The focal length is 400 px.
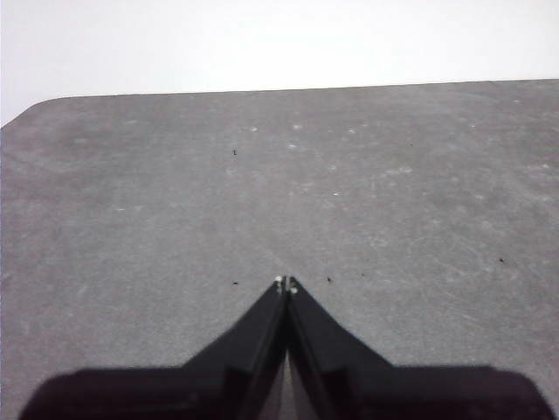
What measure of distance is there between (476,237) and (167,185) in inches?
12.45

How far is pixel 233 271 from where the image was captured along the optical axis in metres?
0.32

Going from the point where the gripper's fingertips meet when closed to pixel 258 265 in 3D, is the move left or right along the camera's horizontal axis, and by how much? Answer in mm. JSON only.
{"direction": "left", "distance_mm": 23}

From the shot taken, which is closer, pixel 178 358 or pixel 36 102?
pixel 178 358

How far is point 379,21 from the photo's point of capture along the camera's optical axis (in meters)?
0.70

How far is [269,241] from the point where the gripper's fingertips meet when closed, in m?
0.22

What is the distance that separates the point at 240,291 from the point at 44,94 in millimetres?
630

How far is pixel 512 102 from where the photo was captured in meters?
0.68

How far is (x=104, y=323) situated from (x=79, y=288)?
0.155 ft

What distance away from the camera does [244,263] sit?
1.072ft

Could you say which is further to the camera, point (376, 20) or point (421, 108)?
point (376, 20)

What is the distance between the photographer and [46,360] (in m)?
0.25

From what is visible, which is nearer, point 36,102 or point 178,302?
point 178,302

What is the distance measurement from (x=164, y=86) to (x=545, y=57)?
28.27 inches

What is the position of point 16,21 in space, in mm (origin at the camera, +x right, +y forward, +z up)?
(-442, 646, 310)

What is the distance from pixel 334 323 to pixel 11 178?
0.49 m

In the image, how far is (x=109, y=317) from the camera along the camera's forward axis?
28.0cm

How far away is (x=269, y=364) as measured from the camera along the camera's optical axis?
95 millimetres

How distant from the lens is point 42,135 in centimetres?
56.5

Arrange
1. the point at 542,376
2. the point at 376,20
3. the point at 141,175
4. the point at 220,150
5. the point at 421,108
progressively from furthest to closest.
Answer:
the point at 376,20 > the point at 421,108 > the point at 220,150 > the point at 141,175 > the point at 542,376

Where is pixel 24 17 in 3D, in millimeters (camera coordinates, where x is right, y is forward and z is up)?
(-427, 644, 314)

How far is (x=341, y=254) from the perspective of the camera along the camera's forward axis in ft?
1.11

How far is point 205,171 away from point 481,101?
1.649 feet

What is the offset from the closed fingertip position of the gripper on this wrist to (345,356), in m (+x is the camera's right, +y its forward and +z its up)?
(0.012, -0.050, -0.003)

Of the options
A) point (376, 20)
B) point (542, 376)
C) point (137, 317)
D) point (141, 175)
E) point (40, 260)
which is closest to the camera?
point (542, 376)

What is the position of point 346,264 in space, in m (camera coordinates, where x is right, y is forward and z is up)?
(0.049, 0.325, -0.044)

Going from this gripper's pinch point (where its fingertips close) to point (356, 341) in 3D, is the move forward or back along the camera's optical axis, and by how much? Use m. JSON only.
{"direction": "back", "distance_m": 0.043}
